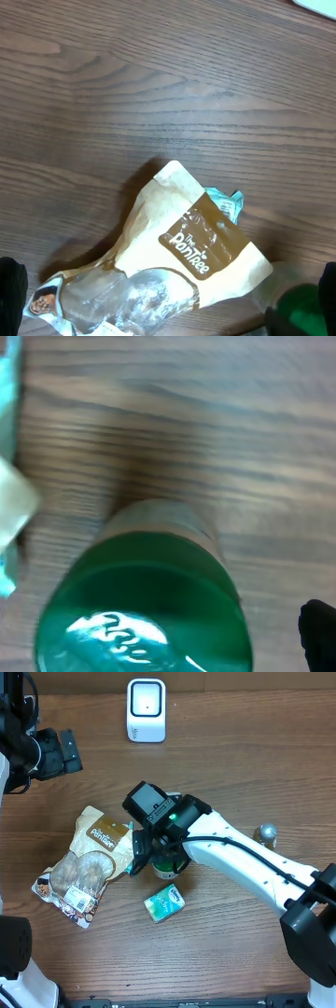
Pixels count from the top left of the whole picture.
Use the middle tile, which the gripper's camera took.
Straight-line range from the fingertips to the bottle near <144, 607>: 1.9 cm.
